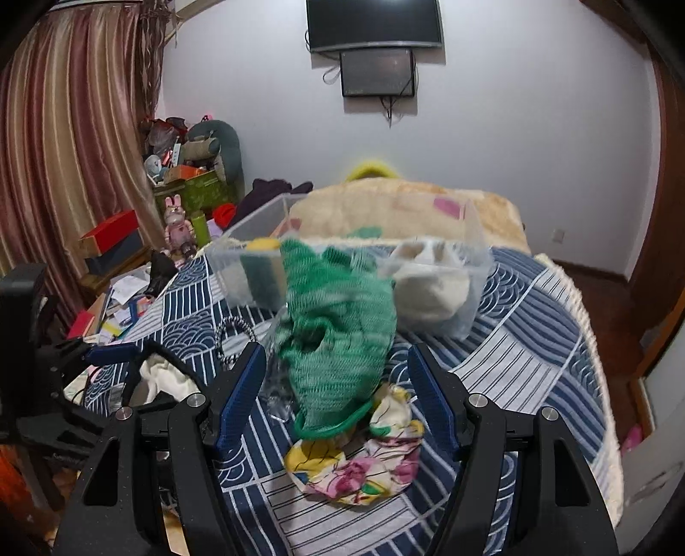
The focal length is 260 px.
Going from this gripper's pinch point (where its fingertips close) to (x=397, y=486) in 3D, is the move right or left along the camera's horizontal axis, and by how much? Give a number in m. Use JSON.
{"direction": "right", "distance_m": 0.032}

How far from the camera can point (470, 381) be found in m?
0.168

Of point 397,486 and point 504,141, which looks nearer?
point 397,486

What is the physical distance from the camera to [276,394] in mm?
179

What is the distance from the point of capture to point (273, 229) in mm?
339

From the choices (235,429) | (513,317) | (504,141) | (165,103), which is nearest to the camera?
(235,429)

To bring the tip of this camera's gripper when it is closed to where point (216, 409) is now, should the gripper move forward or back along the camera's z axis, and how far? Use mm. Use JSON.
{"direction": "back", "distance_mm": 60}

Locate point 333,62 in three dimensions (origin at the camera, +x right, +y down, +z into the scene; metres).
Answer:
(-0.011, -1.265, 1.112)

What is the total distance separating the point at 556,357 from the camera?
6.04 inches

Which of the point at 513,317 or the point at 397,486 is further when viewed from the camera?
the point at 513,317

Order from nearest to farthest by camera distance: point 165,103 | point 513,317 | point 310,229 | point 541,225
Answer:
point 513,317 → point 310,229 → point 541,225 → point 165,103

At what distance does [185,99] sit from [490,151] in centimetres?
214.1

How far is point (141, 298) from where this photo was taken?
65.5 cm

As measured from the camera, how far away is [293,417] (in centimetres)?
16.9

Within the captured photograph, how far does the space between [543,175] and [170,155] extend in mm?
2406

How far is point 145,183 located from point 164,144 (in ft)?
1.175

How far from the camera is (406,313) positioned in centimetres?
20.7

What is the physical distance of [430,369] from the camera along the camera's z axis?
89mm

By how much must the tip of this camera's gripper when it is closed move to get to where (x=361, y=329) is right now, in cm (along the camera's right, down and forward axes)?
(1.2, -1.4, 0.5)

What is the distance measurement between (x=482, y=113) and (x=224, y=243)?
1503mm

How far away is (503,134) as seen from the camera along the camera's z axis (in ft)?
3.526

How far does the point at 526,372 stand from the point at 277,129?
174.2cm

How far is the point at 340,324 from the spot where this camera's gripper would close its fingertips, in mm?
17

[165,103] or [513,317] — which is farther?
[165,103]

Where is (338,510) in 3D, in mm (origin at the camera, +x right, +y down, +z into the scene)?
(2, 129, 110)

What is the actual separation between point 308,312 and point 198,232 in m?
1.035

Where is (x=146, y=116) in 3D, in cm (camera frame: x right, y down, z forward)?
(-144.9, -129.2, 133.1)
